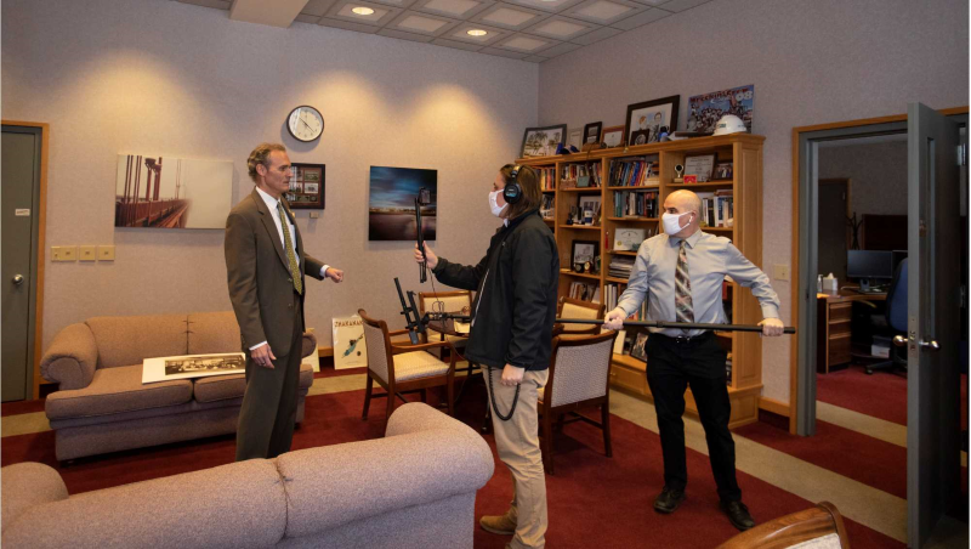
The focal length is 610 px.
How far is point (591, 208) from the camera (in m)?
6.051
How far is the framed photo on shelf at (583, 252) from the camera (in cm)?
614.8
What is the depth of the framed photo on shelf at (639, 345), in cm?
529.7
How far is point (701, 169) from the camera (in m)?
4.863
